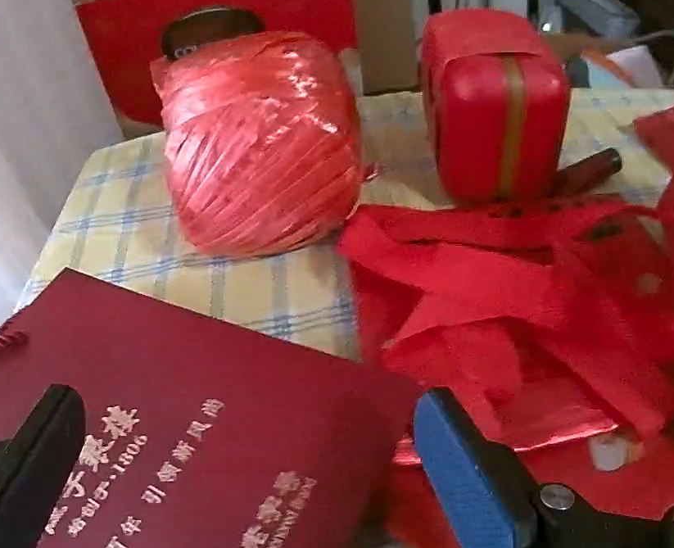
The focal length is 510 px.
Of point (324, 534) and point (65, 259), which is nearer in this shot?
point (324, 534)

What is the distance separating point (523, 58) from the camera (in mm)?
201

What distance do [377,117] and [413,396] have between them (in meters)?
0.21

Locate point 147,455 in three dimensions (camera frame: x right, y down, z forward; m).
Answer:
(-0.057, 0.058, 0.143)

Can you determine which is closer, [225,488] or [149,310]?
[225,488]

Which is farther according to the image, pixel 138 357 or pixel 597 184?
pixel 597 184

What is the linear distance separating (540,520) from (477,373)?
0.08 metres

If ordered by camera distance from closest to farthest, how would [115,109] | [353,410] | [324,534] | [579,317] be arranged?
1. [324,534]
2. [353,410]
3. [579,317]
4. [115,109]

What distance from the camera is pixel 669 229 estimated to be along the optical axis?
20.9 centimetres

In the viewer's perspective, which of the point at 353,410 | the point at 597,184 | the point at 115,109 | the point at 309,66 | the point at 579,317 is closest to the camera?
the point at 353,410

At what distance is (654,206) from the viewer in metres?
0.24

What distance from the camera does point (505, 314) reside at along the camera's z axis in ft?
0.56

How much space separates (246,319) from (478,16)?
0.19m

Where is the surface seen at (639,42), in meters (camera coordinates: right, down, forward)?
(0.557, -0.392, 0.712)

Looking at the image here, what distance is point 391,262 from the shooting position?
0.20 m

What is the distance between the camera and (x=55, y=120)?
0.36 m

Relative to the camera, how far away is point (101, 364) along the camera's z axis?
0.17 meters

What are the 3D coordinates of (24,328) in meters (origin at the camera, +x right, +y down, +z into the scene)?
(-0.131, 0.025, 0.185)

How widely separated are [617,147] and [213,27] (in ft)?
1.38

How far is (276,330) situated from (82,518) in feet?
0.37

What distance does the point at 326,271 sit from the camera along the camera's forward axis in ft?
0.76

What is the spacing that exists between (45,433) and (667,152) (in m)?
0.34

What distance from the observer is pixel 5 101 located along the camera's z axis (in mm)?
298
